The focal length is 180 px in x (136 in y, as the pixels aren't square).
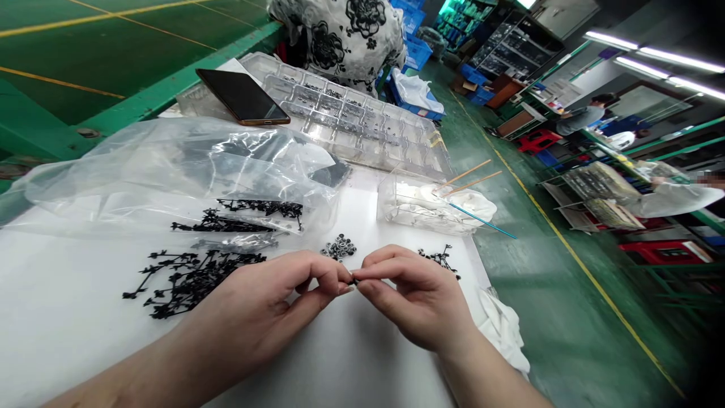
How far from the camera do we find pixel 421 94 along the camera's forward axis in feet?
4.659

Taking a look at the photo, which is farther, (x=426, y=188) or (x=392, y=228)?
(x=426, y=188)

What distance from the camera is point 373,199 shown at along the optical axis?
0.333 m

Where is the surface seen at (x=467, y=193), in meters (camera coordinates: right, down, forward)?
(0.216, -0.028, 0.349)

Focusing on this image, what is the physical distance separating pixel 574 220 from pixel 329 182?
14.627ft

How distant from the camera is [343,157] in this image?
1.181ft

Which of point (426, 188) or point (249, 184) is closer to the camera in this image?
point (249, 184)

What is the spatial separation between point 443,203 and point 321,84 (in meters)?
0.503

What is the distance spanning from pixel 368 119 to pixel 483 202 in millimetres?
385

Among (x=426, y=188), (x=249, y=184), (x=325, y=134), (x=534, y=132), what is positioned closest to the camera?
(x=249, y=184)

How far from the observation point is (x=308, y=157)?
0.881 feet

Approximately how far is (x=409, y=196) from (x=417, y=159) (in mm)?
160

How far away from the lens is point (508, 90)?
11.835 feet

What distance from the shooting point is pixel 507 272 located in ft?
4.993

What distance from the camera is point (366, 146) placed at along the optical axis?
433 millimetres

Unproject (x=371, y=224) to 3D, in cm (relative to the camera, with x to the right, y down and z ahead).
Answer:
(2.1, 4.6, 30.1)

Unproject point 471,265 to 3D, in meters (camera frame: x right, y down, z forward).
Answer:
(0.208, 0.152, 0.326)

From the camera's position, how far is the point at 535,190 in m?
3.039

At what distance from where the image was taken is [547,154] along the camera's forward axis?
4.098 m

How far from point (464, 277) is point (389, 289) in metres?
0.230

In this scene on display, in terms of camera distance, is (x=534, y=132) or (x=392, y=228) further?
(x=534, y=132)

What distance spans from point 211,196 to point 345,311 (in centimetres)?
25.4

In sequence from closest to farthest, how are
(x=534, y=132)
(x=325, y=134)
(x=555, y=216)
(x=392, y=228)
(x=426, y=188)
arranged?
(x=392, y=228) → (x=426, y=188) → (x=325, y=134) → (x=555, y=216) → (x=534, y=132)
